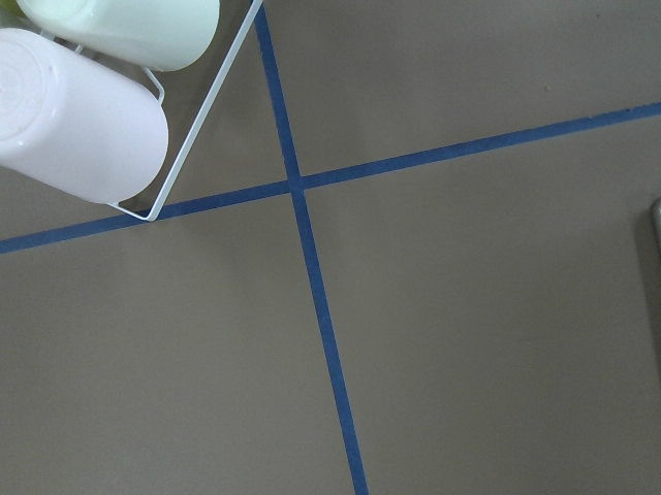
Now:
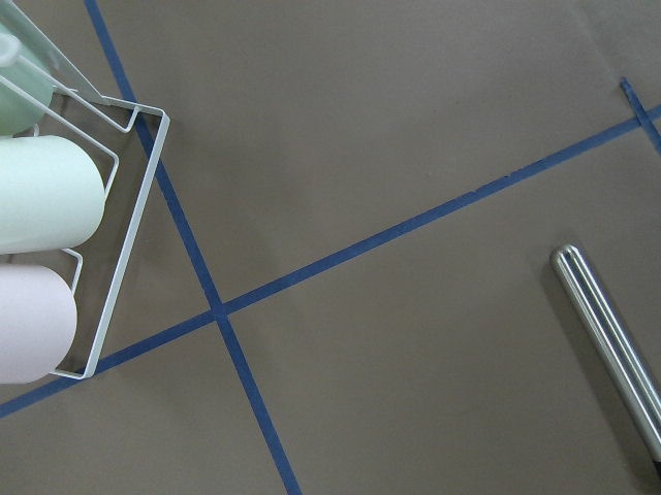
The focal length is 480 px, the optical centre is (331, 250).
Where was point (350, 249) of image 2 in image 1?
[445, 149]
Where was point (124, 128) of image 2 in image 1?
out of view
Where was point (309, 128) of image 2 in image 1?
[431, 6]
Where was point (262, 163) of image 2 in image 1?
[372, 34]
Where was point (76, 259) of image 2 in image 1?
[158, 91]
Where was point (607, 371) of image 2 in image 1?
out of view
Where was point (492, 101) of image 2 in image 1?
[635, 23]
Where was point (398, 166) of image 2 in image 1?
[517, 71]
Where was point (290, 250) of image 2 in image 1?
[383, 136]
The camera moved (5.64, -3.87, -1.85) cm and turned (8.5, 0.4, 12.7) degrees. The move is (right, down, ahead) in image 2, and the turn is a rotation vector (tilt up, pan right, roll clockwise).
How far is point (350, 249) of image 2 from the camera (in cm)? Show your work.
In image 1: (445, 149)
Lens distortion: small
Corrected for the turn = (445, 149) rotated by (-8.5, -0.4, -12.7) degrees = (422, 200)
Disparity in x = 422 − 350 = 72 px
Pixels from centre = 422 − 331 = 91 px
Depth = (focal length × move right − pixels from centre × move ahead) ÷ disparity = (480 × 5.64 − 91 × (-1.85)) ÷ 72 = (2707.2 − (-168.35)) ÷ 72 = 2875.55 ÷ 72 = 39.9 cm
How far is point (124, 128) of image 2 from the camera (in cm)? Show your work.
In image 1: out of view, so can't triangulate
Depth by eye ≈ 41.3 cm
